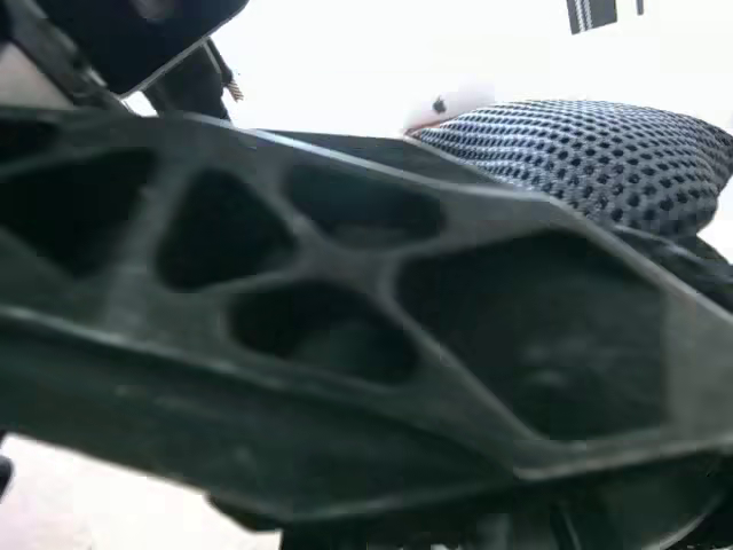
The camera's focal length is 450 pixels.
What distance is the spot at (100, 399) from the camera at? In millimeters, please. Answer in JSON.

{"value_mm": 46}

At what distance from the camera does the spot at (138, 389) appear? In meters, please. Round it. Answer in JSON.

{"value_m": 0.05}

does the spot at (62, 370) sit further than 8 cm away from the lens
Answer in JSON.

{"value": false}

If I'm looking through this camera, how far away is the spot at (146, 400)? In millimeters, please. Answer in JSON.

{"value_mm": 47}

